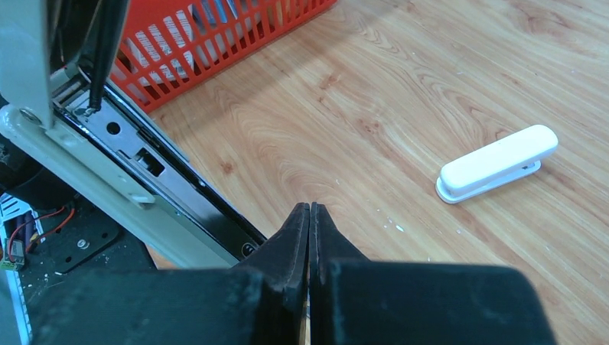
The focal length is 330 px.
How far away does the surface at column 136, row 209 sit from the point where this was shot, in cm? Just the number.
11.5
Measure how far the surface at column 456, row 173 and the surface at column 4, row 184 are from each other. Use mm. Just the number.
396
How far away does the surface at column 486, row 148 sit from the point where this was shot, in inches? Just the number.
11.6
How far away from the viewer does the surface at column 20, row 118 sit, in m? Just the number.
0.096
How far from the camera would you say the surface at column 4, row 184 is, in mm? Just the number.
284
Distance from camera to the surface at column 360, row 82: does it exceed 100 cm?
No
